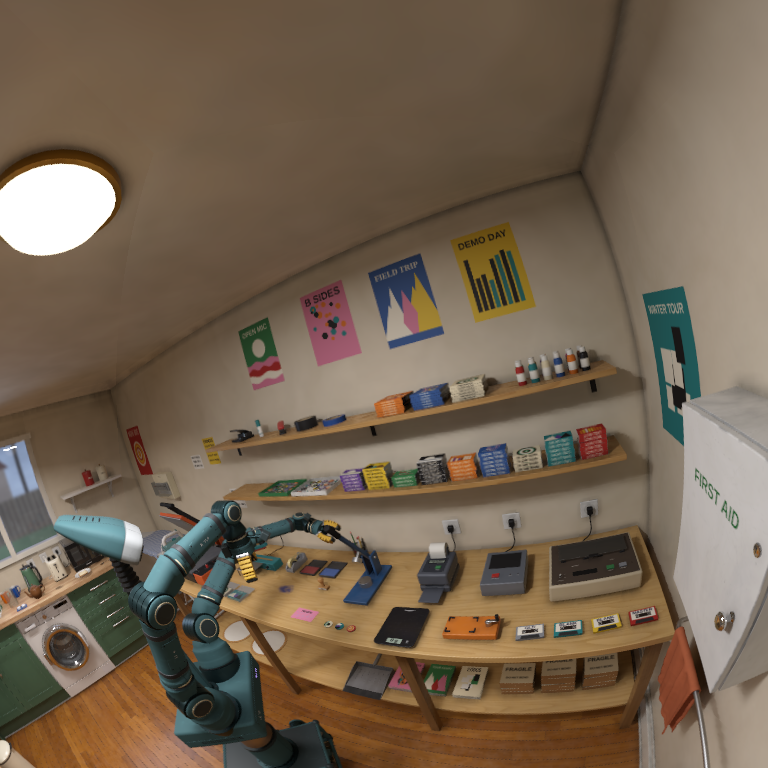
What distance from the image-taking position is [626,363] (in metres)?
1.12

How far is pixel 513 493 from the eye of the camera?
1406mm

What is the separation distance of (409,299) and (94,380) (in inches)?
107.26

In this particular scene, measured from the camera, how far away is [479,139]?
0.78 meters

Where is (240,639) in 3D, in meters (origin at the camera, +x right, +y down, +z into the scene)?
(-1.075, 1.914, 1.892)

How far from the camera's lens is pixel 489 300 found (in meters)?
1.31

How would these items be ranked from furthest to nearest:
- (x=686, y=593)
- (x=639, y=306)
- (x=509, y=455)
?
(x=509, y=455), (x=639, y=306), (x=686, y=593)

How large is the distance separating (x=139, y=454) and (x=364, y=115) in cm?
353.5

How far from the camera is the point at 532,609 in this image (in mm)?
993

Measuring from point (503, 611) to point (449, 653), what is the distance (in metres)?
0.27

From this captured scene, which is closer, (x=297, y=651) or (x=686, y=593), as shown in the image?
(x=686, y=593)

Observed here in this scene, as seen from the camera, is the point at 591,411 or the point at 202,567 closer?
the point at 591,411

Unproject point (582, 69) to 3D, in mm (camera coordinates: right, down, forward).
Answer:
(459, -727, 448)

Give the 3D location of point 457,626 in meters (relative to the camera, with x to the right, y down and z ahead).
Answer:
(0.268, 0.883, 1.004)

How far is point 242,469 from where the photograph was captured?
2089 millimetres

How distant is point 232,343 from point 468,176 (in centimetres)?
158.3

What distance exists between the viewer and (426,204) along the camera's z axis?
1.20 m

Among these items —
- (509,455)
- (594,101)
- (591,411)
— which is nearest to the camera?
(594,101)

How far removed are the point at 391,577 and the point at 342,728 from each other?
3.556 ft

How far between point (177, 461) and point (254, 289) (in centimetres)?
174.6

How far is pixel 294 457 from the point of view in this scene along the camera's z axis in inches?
73.63

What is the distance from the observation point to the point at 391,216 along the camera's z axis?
4.097ft

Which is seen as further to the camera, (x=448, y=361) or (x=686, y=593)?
(x=448, y=361)
